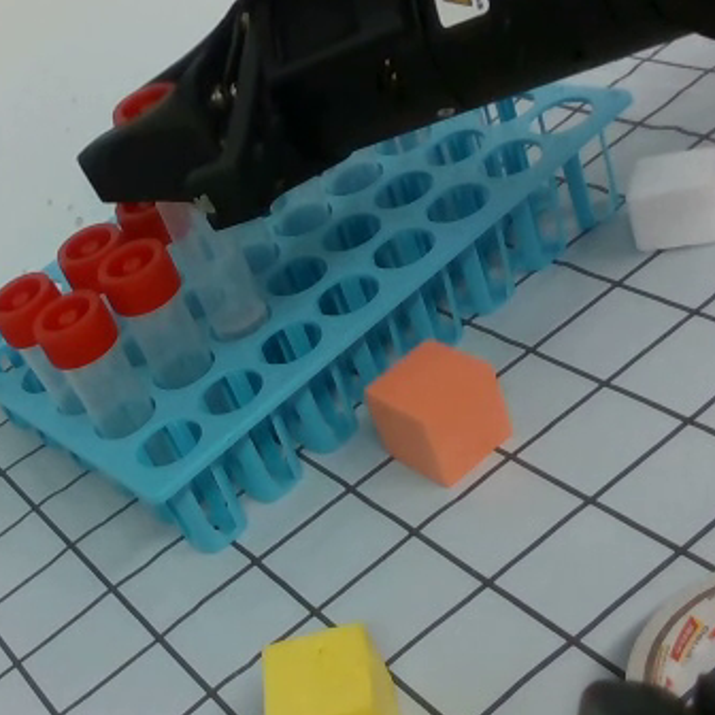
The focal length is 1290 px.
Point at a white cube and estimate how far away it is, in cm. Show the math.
Position in the image: (675, 198)
Edges: (668, 151), (687, 247)
Size in the image = √((687 − 668)² + (247 − 151)²) = 98 px
Real size ≈ 4.2 cm
Depth = focal length × real size / size in the image = 1290 × 4.2 / 98 = 55.3 cm
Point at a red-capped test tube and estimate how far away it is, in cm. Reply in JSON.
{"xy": [230, 281], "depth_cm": 52.2}
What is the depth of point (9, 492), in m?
0.611
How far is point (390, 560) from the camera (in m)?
0.474
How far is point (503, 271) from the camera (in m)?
0.567
